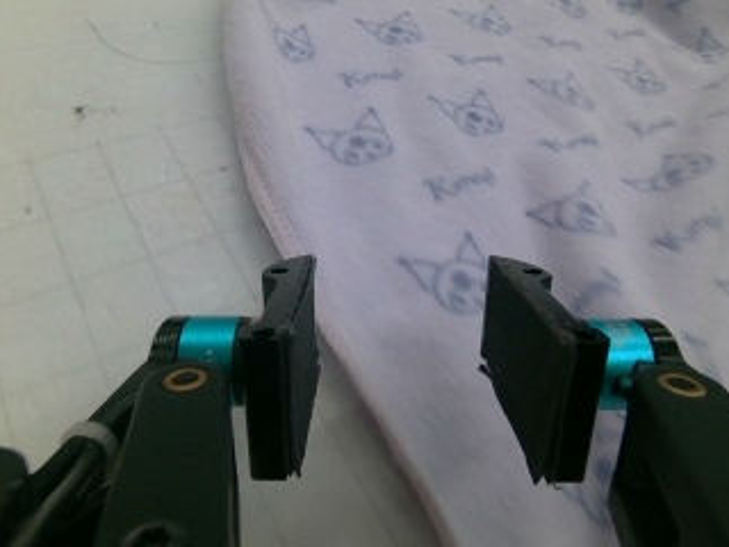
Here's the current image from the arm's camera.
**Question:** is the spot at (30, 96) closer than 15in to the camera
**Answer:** Yes

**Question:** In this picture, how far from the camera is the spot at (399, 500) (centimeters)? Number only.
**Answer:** 10.9

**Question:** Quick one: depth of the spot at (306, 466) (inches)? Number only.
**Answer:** 4.3

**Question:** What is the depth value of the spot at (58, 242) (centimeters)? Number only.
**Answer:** 12.9

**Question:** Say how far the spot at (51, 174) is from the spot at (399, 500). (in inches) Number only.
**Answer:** 5.2

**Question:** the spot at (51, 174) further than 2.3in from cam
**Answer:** Yes

